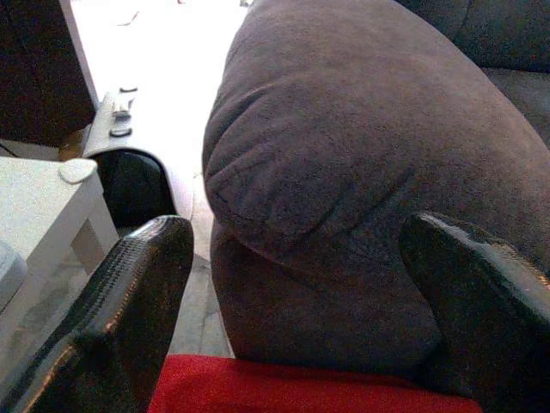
What's the camera's distance to the surface at (x=149, y=230)?
1) 160 mm
2) 84 mm
3) 44 mm
4) 307 mm
2)
Is the camera more than 300 mm away from the surface at (x=351, y=210)?
1) Yes
2) No
2)
Check if the surface at (x=310, y=349) is closer to camera than the surface at (x=42, y=179).
1) Yes
2) No
1)
Checking: how far is the surface at (x=34, y=66) from my camera right now?
1) 887 mm
2) 547 mm
1)
Estimate how far from the lens the surface at (x=461, y=122) is.
1) 79 mm
2) 164 mm
2)
Find the depth of the surface at (x=515, y=360).
1) 61 mm
2) 20 mm
3) 35 mm
4) 108 mm
1)
how far between the surface at (x=461, y=122) and the surface at (x=351, y=210)
1) 68 mm
2) 32 mm
3) 15 mm
1)
